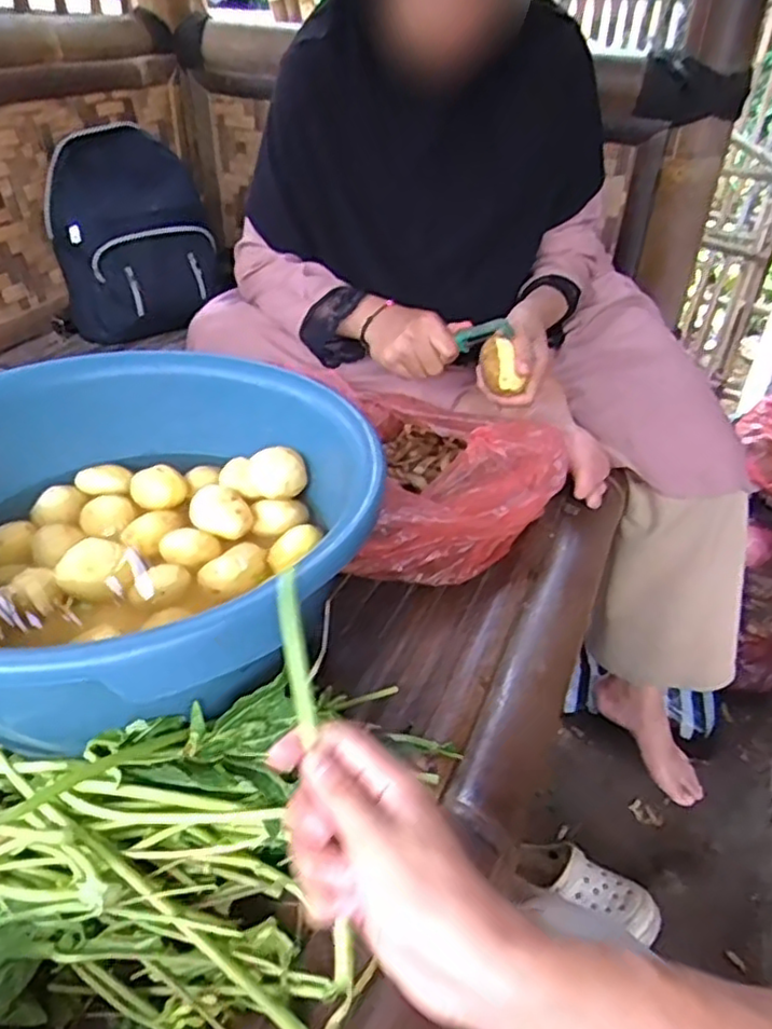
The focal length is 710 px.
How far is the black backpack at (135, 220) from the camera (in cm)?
110.1
